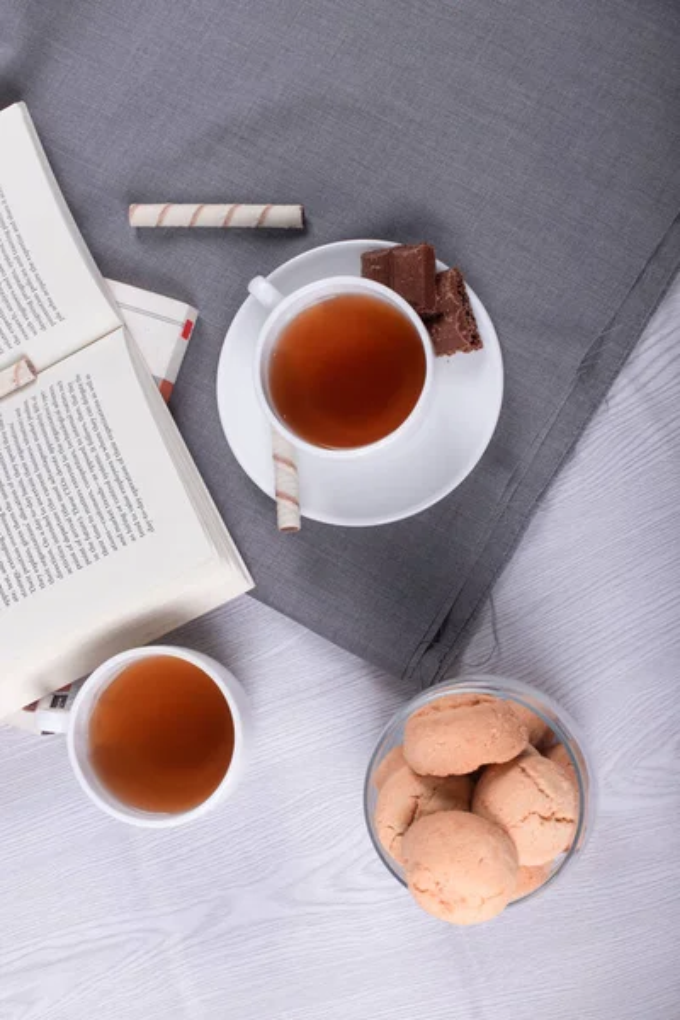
How far off is the white saucer seen at (378, 470) from whoever took this picture in inches? Number only. 30.2
is the almond cookie seen at (463, 735) further away than 50 inches from cam
True or false? False.
What is the true 3D distance from the chocolate piece seen at (453, 317) to the white mug seen at (80, 733) in inches? Number only. 11.5
Work out how far the chocolate piece seen at (453, 317) is from the camera's viewpoint. (in inches) Number only. 29.1
Distance of the white mug seen at (80, 733) from the lens in inches? Number only. 30.9
How much distance separates the camera from the striped wafer roll seen at (218, 215) in inches? Number only. 31.2
Quick one: depth of the glass bowl seen at (524, 699) in inches? Number only. 29.5
Let me know the depth of the surface at (191, 177). (in inches) Number only. 32.0
